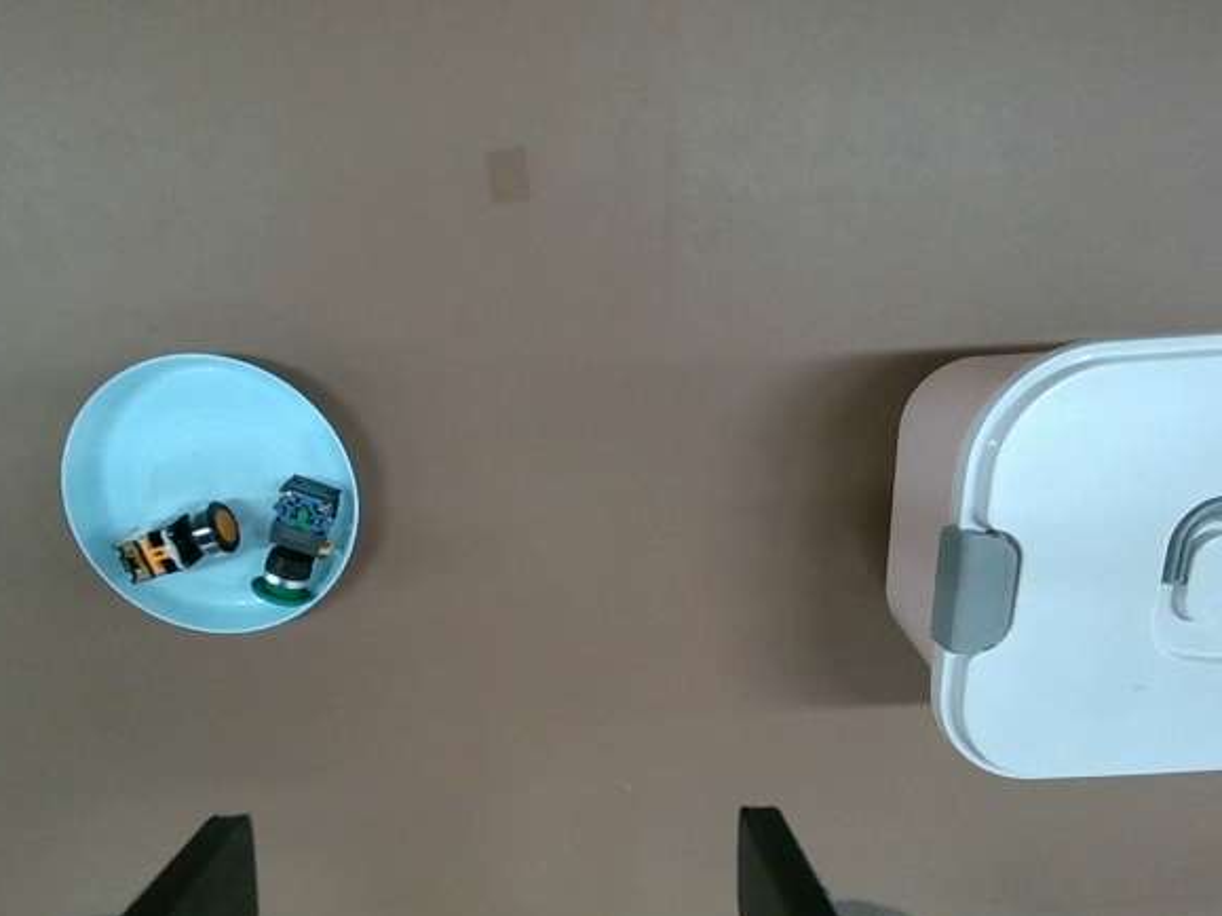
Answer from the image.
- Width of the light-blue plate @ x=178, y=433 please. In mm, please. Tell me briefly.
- The span of the light-blue plate @ x=178, y=433 from edge to edge is 187 millimetres.
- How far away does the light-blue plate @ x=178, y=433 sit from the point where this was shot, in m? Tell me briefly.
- The z-distance from the camera to the light-blue plate @ x=178, y=433 is 0.520 metres.
